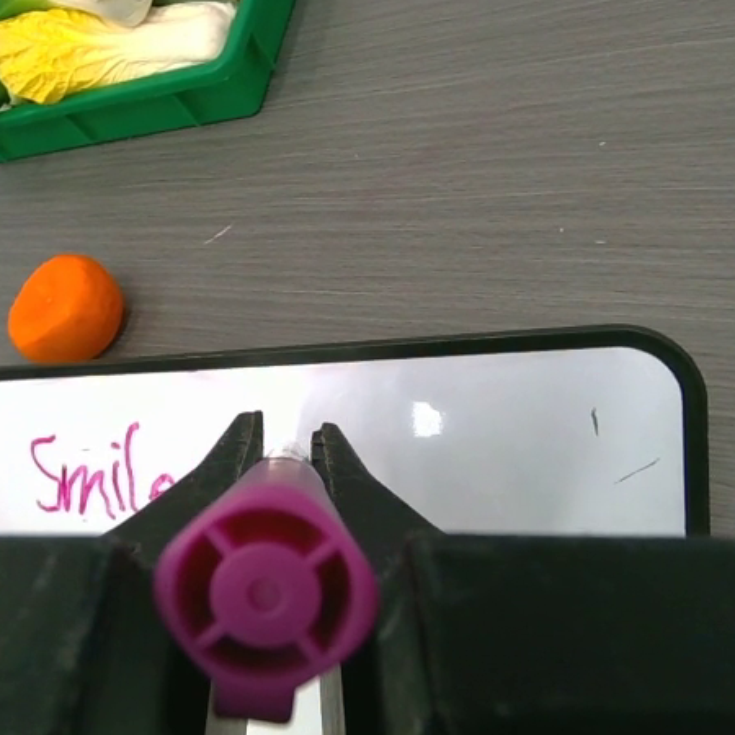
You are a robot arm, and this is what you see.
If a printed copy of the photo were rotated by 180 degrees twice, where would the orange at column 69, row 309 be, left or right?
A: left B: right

A: left

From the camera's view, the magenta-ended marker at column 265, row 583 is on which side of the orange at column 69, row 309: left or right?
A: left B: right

B: right

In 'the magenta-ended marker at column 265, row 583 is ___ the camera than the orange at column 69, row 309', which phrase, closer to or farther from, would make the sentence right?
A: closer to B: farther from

A: closer to

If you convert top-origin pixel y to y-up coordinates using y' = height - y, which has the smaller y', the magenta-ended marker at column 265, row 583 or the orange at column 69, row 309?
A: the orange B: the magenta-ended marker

B: the magenta-ended marker

